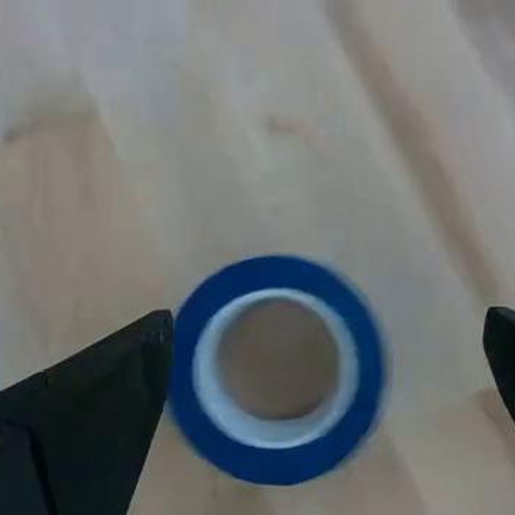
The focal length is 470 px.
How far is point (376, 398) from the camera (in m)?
0.125
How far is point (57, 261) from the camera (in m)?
0.155
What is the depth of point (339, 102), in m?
0.161
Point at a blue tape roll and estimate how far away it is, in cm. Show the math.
Location: (289, 464)
Opposite edges: (270, 482), (286, 257)
Span in the image = sqrt((286 - 270)**2 + (482 - 257)**2) = 226 px
True span ~ 6.0 cm
Distance from the camera = focal length * true span / span in the image = 470 * 6.0 / 226 = 12.5 cm
